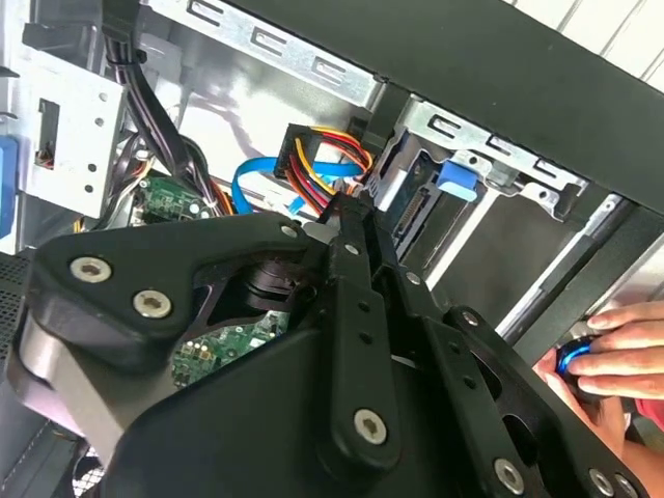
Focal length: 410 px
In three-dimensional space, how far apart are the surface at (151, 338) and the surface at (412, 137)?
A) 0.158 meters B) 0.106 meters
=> A
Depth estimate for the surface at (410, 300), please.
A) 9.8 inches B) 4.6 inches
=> B
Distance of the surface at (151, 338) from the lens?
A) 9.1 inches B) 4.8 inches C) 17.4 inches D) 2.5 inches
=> D
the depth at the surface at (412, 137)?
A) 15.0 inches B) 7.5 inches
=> B
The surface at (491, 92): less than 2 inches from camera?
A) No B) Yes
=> A
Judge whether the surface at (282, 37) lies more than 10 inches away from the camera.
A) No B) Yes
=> A
